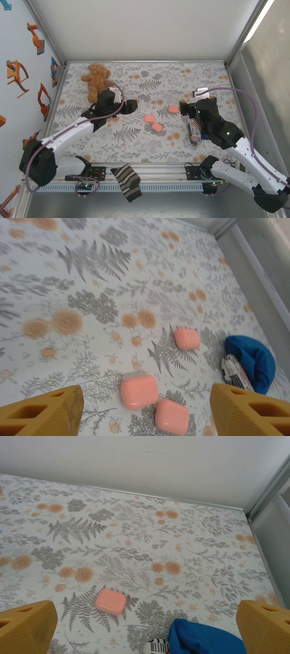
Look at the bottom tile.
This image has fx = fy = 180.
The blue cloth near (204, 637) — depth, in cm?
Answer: 32.1cm
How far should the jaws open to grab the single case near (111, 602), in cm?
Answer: 5.9cm
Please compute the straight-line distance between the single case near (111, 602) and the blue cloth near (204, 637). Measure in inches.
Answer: 7.4in
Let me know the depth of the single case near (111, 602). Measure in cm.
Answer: 35.9cm
